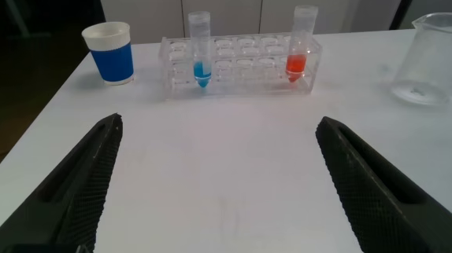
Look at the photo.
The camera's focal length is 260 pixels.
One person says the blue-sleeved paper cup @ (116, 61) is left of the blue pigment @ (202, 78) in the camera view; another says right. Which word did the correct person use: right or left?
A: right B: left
B: left
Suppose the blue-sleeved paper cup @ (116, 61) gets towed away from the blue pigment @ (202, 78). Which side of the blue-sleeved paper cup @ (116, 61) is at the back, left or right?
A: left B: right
B: right
